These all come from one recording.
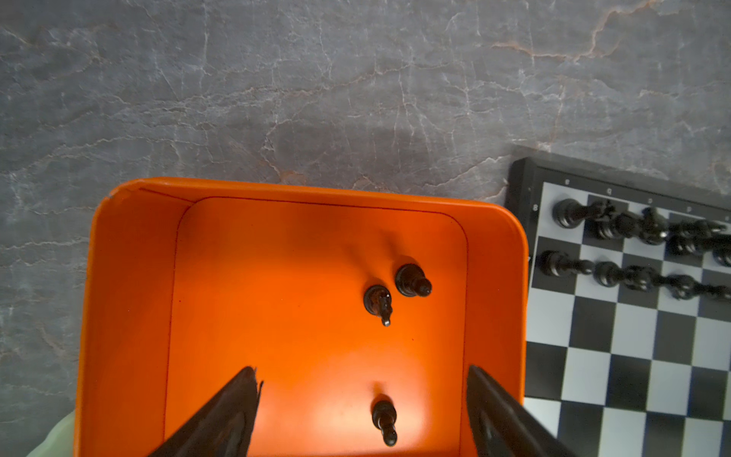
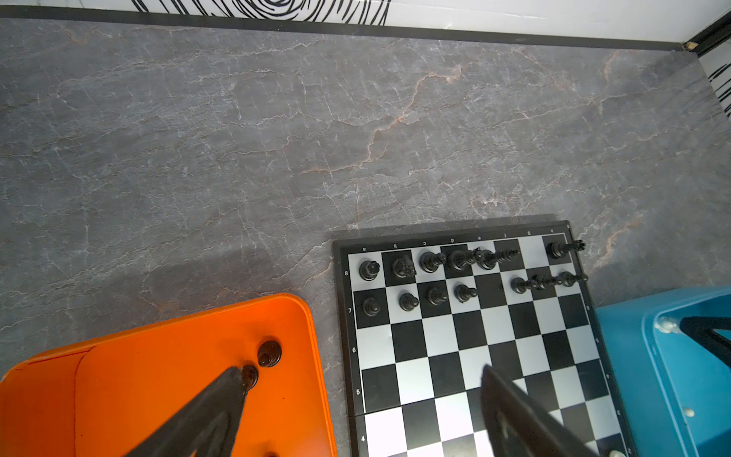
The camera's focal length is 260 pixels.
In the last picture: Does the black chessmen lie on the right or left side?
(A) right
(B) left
(A)
